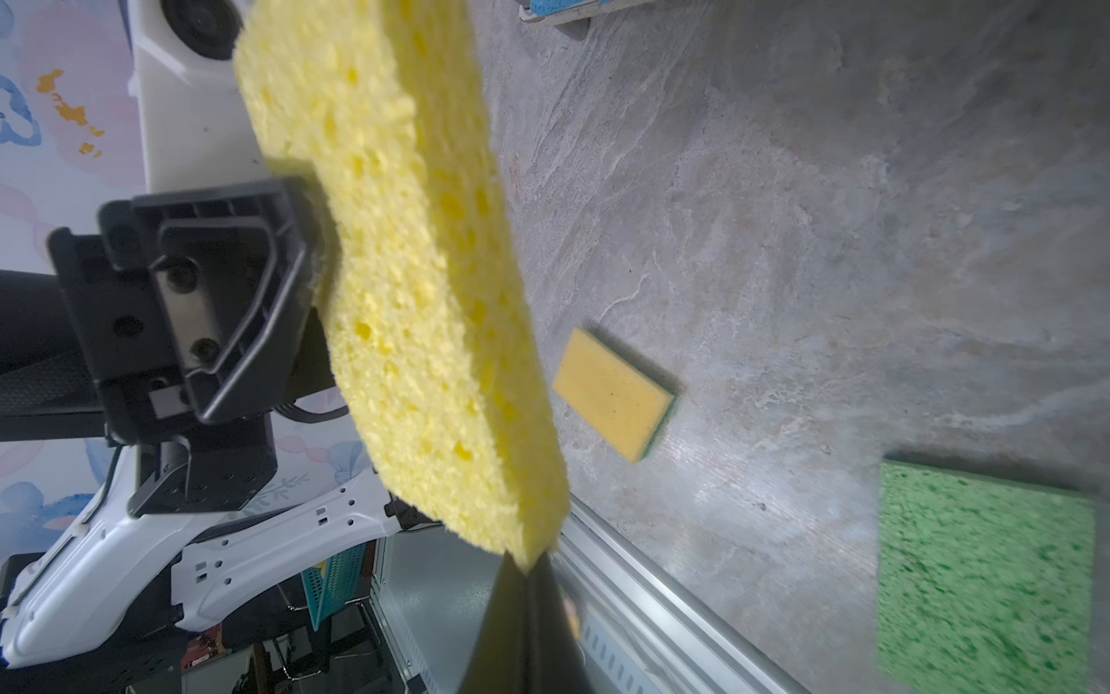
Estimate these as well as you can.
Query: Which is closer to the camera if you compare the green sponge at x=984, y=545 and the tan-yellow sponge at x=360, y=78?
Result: tan-yellow sponge
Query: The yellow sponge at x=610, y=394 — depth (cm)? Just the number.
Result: 36
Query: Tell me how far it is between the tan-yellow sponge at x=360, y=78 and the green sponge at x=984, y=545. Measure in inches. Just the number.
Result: 12
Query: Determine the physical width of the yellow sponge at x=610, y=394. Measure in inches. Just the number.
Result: 3
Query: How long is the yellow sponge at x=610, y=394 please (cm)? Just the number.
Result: 11
